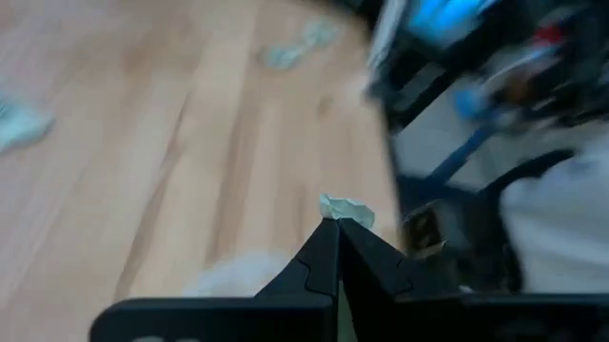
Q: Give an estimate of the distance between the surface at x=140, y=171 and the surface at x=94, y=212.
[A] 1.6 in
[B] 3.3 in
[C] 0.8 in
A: A
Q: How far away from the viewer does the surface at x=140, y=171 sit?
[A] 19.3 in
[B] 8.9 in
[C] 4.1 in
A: B
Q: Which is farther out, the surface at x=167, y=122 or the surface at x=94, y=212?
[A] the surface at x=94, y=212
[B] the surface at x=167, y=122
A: B
